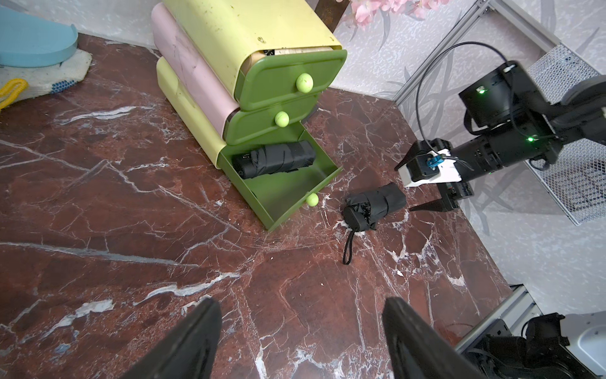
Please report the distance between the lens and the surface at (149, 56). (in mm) About 445 millimeters.
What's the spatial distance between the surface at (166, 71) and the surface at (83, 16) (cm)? Somewhere around 25.2 centimeters.
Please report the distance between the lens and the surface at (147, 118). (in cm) I'd say 37.6 centimeters.
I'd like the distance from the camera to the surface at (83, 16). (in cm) Estimated at 41.2 centimeters.
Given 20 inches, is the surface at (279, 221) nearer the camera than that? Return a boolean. True
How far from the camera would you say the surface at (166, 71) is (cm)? Approximately 34.8 centimeters.
